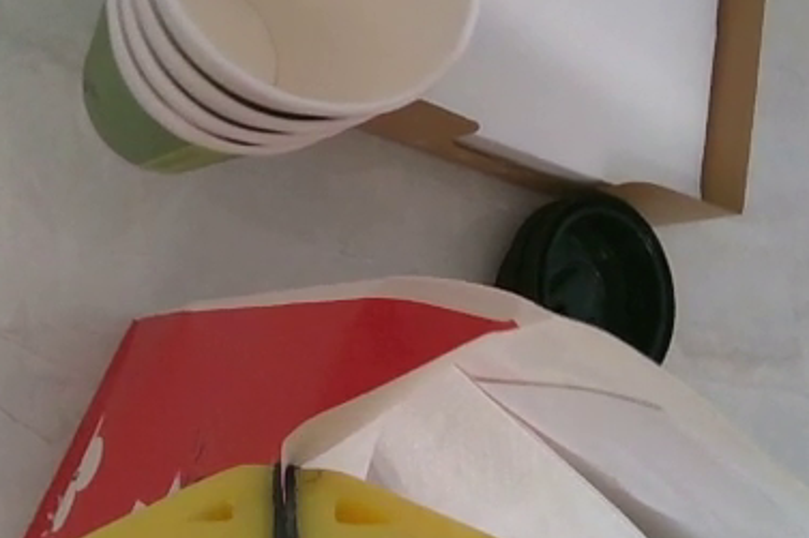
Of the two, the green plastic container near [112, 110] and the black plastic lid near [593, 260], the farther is the black plastic lid.
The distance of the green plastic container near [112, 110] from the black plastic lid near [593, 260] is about 9 in.
